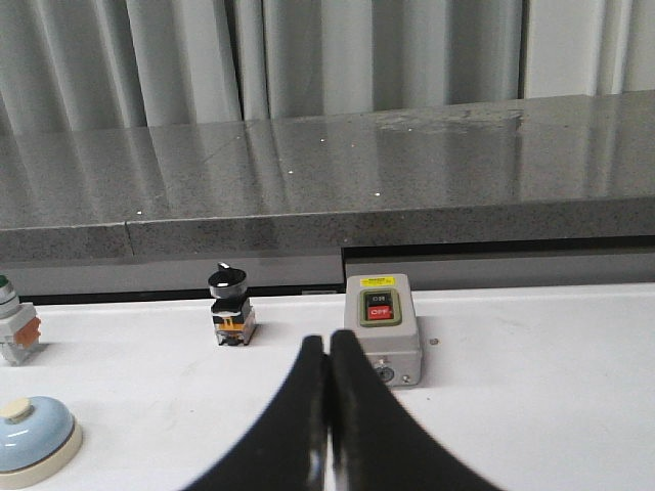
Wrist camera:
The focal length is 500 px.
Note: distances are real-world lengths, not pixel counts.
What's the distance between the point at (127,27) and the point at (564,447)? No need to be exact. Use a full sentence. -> The point at (127,27) and the point at (564,447) are 1107 mm apart.
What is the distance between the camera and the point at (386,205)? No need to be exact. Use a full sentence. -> The z-distance from the camera to the point at (386,205) is 512 mm.
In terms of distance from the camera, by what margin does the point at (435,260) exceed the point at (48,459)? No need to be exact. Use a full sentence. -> The extra depth of the point at (435,260) over the point at (48,459) is 181 mm.
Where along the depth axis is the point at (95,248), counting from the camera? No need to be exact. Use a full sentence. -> Measured from the camera, the point at (95,248) is 541 mm away.
